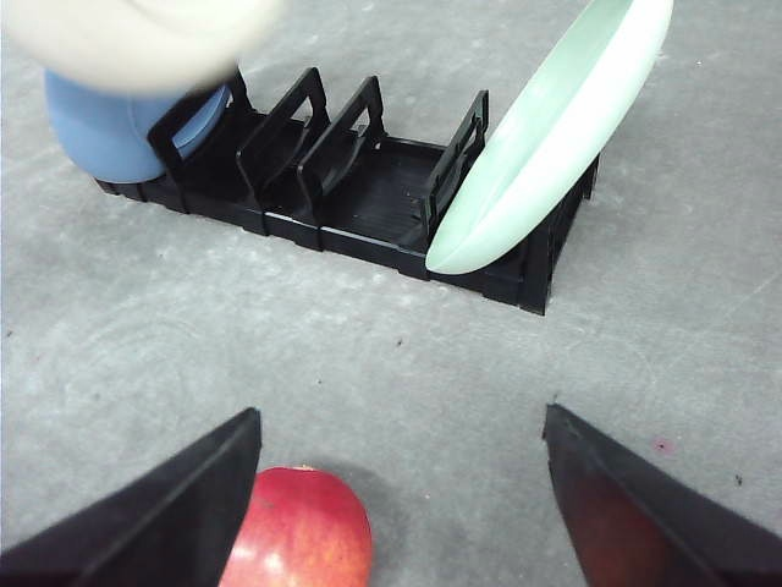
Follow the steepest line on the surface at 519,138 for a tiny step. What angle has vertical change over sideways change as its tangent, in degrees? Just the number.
39
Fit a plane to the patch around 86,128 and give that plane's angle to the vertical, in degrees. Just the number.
8
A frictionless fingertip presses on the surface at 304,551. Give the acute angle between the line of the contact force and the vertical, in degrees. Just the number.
33
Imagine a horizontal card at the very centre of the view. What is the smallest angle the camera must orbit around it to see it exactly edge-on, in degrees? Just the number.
53
